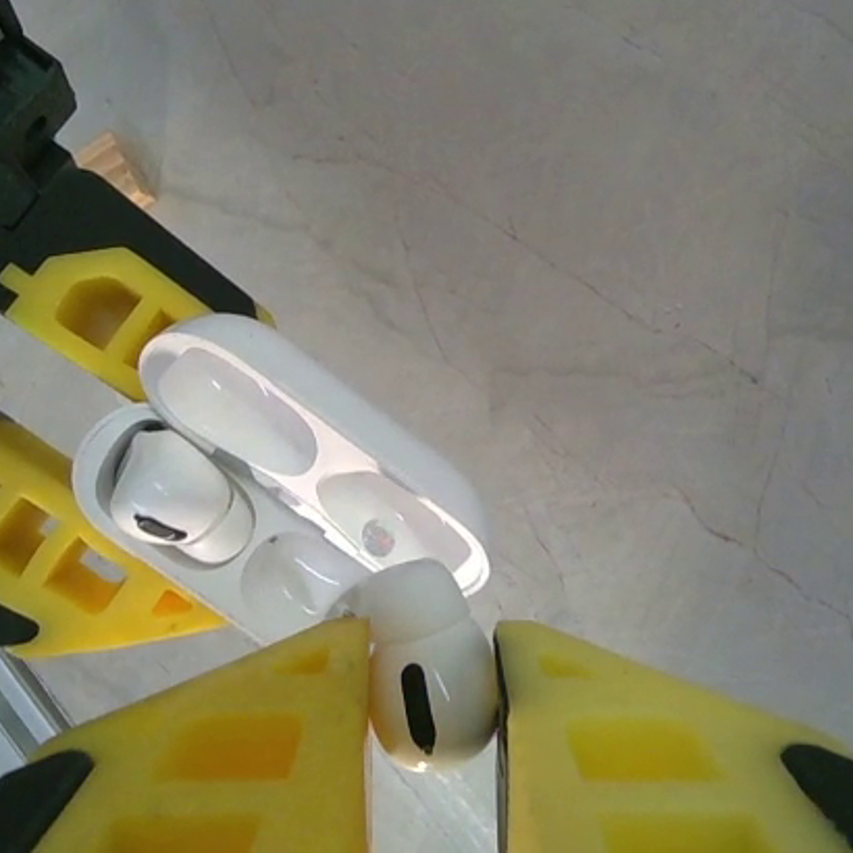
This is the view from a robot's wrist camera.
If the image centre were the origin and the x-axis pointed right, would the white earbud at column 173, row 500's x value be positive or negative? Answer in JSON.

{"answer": "negative"}

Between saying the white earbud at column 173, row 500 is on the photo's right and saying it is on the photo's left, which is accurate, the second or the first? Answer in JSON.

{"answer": "the second"}

